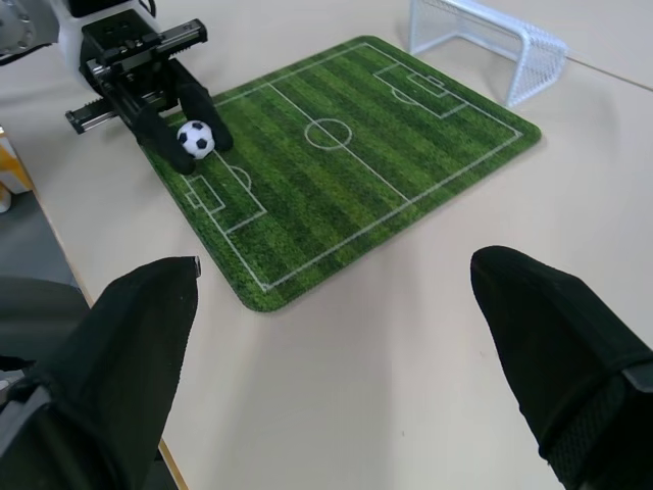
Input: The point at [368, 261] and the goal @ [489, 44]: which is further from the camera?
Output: The goal @ [489, 44]
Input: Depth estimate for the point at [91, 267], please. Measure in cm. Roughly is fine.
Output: 24 centimeters
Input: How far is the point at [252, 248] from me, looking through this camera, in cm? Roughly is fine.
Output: 23 centimeters
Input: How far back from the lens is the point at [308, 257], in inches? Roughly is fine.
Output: 9 inches
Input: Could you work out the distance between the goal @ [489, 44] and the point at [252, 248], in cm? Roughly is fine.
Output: 28 centimeters
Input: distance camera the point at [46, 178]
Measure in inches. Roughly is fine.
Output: 11 inches
